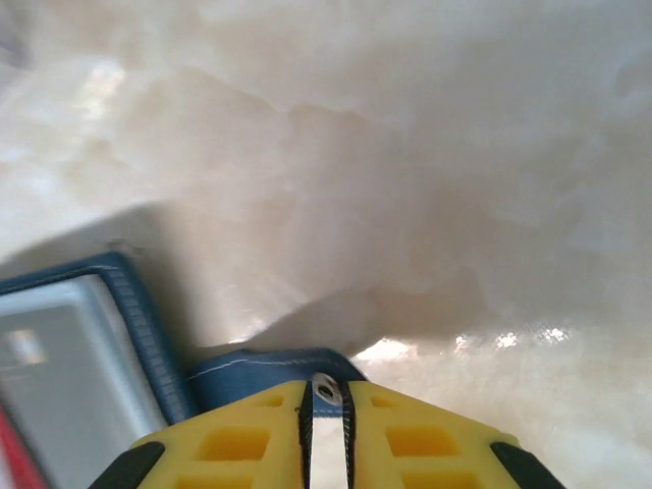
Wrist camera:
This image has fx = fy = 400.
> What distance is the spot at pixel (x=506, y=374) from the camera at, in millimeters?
107mm
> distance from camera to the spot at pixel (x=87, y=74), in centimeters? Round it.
11cm
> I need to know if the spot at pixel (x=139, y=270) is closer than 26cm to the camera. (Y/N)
Y
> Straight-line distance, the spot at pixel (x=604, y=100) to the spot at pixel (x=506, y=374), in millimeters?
70mm
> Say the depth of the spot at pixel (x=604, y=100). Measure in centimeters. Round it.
9cm
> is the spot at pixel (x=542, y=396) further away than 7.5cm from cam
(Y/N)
Y
